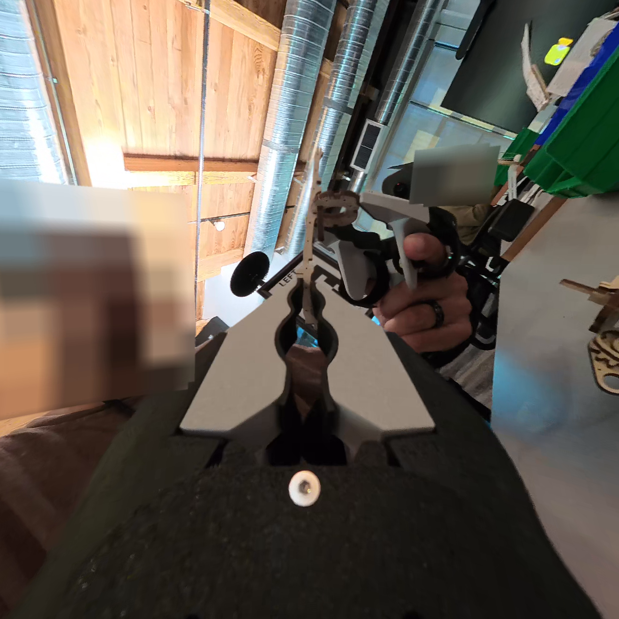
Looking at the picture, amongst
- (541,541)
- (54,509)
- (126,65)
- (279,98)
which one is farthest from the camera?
(279,98)

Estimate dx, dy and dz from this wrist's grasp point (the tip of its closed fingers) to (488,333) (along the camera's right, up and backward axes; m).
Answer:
(0.796, -0.123, -1.000)

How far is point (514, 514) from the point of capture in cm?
4.9

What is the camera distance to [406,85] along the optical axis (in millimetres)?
3767

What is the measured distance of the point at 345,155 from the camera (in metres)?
4.605

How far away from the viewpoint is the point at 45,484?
0.252m

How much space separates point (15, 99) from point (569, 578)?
1.973m

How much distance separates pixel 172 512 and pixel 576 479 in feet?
0.642

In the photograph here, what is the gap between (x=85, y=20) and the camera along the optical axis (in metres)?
1.339

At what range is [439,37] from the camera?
3837 mm

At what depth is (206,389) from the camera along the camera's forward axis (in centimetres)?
7.4

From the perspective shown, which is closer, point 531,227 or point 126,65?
point 531,227

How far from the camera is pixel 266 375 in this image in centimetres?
7.8

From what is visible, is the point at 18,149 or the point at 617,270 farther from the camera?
the point at 18,149

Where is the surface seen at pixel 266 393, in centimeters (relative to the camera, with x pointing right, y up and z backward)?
(-1.2, -2.3, -7.3)

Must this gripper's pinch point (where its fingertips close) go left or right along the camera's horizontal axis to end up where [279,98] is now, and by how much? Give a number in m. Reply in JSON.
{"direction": "left", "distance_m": 0.291}

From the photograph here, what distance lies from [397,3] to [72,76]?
13.134 feet

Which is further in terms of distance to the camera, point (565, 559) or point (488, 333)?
point (488, 333)

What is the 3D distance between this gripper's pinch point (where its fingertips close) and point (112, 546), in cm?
12.6

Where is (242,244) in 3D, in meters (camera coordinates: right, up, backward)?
(-1.074, 1.038, -4.170)

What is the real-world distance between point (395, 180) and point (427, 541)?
0.970ft

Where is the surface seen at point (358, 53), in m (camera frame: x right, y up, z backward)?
(0.523, 2.706, -2.747)

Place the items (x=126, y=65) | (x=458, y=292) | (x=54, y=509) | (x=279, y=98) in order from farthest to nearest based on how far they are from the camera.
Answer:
(x=279, y=98)
(x=126, y=65)
(x=54, y=509)
(x=458, y=292)

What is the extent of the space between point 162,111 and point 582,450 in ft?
10.529

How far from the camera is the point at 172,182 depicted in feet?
8.013

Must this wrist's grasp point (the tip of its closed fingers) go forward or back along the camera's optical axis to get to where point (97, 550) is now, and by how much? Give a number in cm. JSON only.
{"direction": "back", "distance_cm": 11.0}

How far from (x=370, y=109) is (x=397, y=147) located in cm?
81.5
